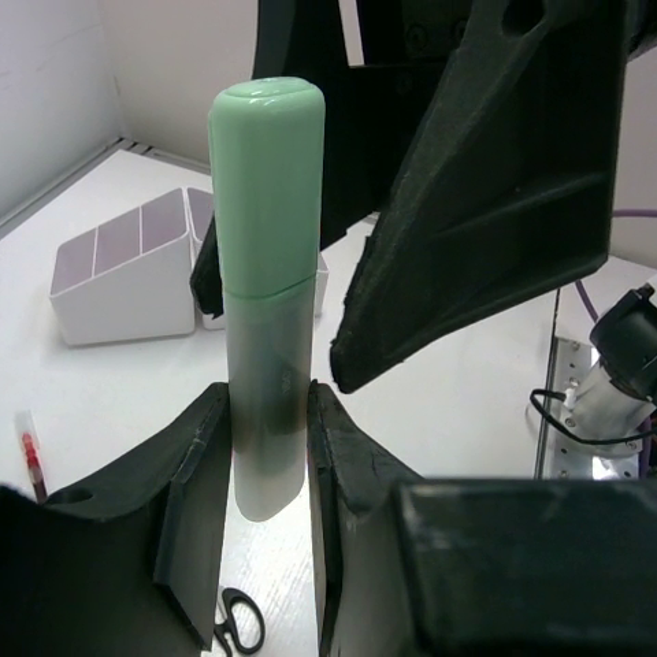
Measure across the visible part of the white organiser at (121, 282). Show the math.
Physical span ≈ 13.1 cm
Opposite edges: (115, 218), (126, 339)
Apparent span = √((126 - 115)² + (339 - 218)²) = 121 px
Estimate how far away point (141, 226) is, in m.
0.553
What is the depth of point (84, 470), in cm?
48.7
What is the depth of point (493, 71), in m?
0.098
